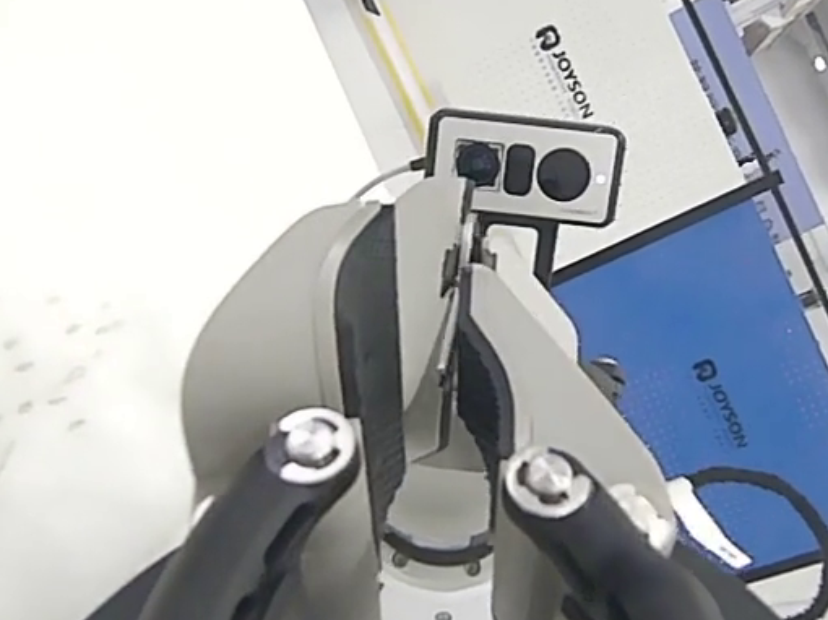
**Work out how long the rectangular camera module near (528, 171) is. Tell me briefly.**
Maybe 65 mm.

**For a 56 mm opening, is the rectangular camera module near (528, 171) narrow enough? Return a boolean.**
true

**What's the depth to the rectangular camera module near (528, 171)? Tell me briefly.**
Somewhere near 260 mm.

